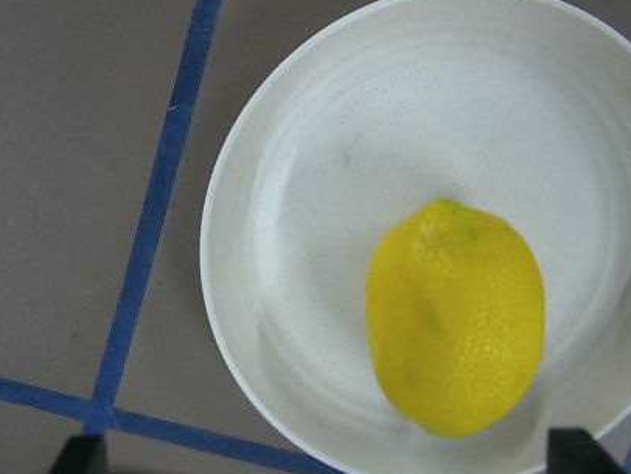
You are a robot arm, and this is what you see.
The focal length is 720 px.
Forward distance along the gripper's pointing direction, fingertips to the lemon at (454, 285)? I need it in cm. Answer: 8.4cm
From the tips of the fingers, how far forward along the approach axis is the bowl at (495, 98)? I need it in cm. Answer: 14.1cm
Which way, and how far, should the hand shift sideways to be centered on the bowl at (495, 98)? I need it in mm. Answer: 79mm to the right
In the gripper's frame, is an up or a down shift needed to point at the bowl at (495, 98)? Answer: up
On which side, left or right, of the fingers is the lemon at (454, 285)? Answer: right
